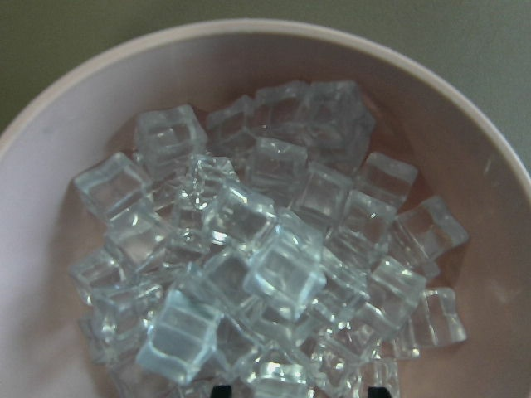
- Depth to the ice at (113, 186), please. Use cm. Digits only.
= 16.3
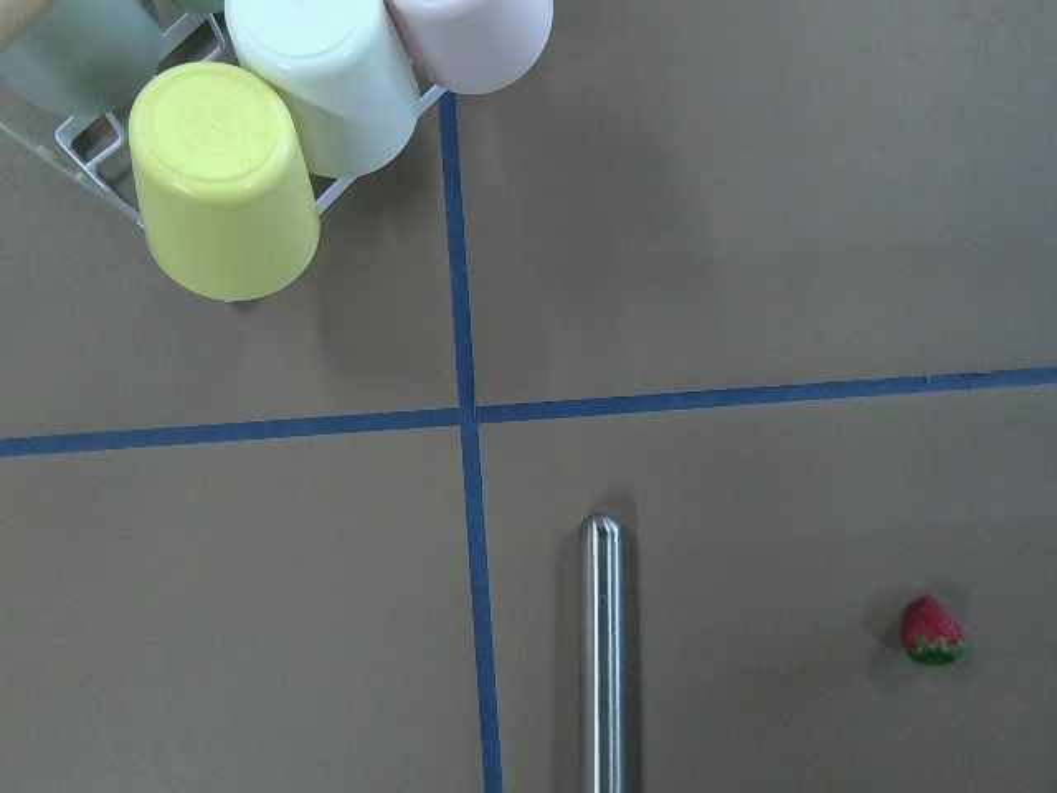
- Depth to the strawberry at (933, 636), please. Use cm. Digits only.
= 40.7
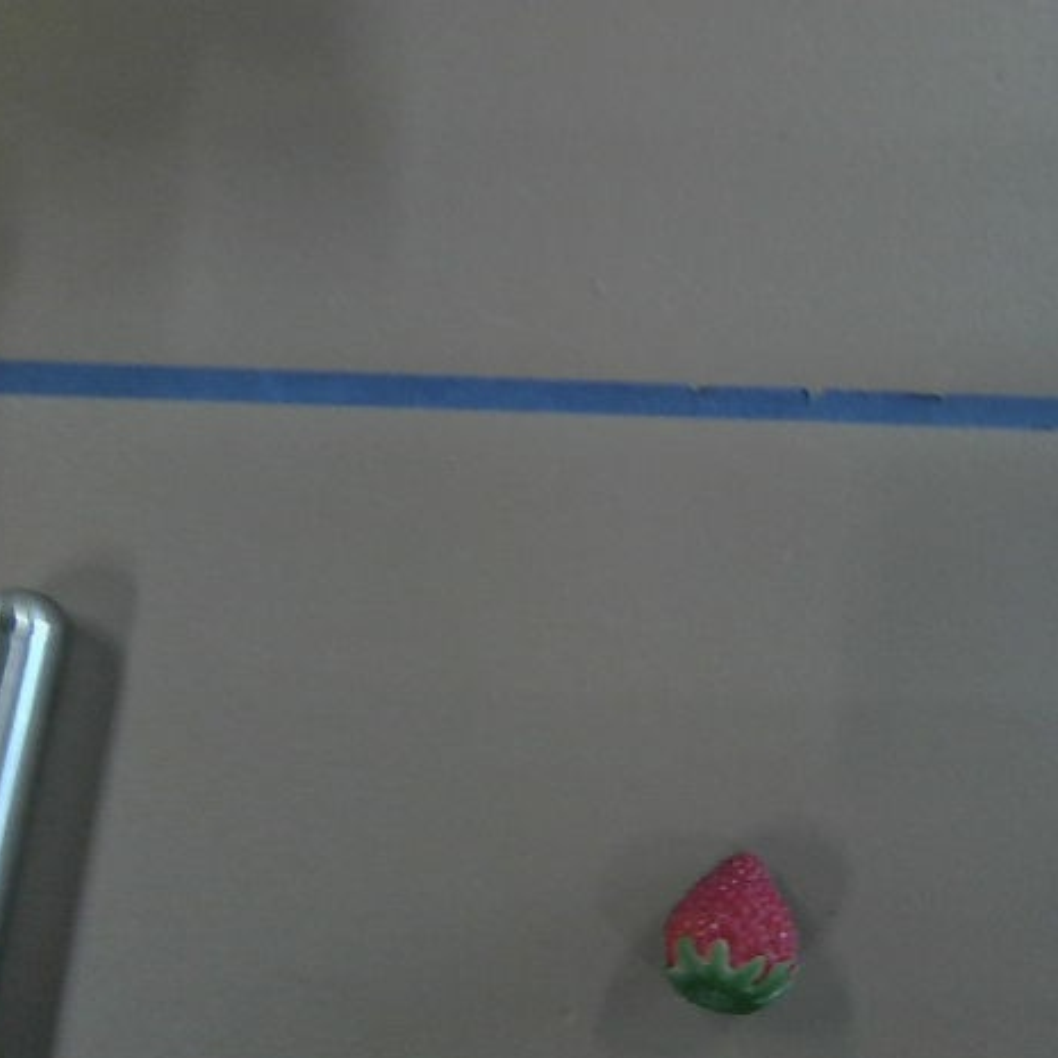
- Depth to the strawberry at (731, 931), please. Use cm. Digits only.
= 24.1
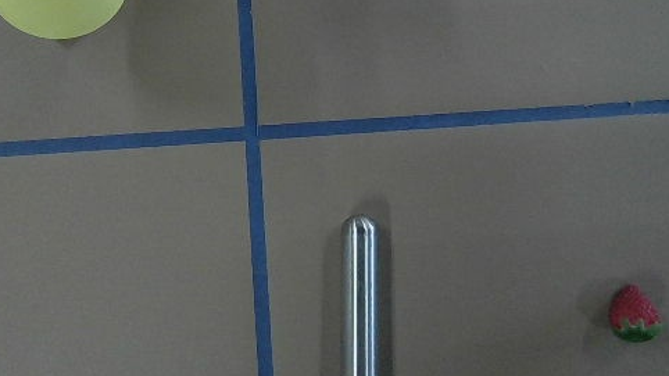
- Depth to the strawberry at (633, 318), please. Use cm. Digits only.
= 41.3
